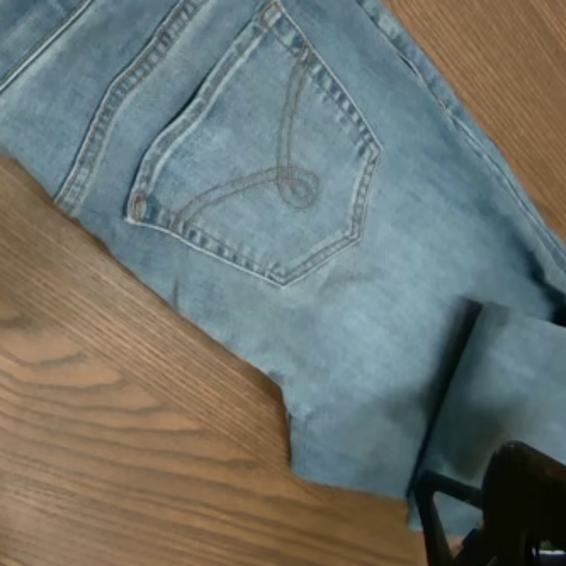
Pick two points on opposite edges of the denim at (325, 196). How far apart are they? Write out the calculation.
Physical span ≈ 22.3 cm
Opposite edges: (196, 323), (442, 81)
Apparent span = √((442 - 196)² + (323 - 81)²) = 345 px
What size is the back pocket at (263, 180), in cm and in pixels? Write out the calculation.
Physical span ≈ 13.4 cm
Opposite edges: (206, 252), (341, 83)
Apparent span = √((341 - 206)² + (252 - 83)²) = 216 px
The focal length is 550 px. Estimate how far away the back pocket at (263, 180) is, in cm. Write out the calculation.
Depth = focal length × physical span / apparent span = 550 × 13.4 / 216 = 34.1 cm
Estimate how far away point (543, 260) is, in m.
0.419
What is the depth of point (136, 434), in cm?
33.3
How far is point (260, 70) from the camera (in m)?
0.324
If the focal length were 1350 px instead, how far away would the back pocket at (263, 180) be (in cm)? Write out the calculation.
Depth = focal length × physical span / apparent span = 1350 × 13.4 / 216 = 83.8 cm
